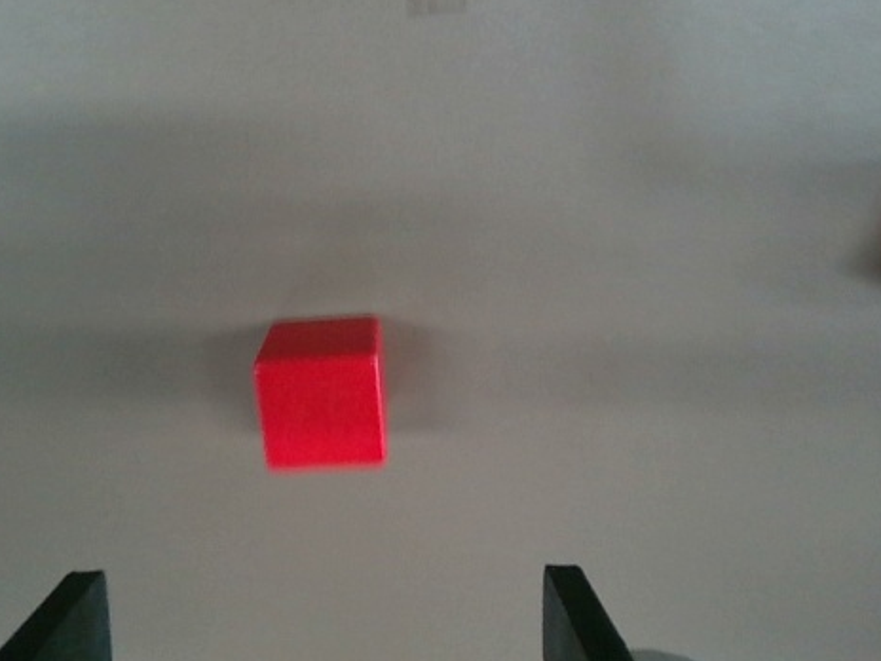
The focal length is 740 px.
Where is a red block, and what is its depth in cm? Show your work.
Location: (319, 390)
Edges: (316, 320), (323, 468)
Apparent size = √((323 - 316)² + (468 - 320)²) = 148 px
True size ≈ 6.3 cm
Depth = focal length · true size / apparent size = 740 · 6.3 / 148 = 31.5 cm
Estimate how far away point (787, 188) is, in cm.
30.8
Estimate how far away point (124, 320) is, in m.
0.331
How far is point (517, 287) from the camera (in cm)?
32.4
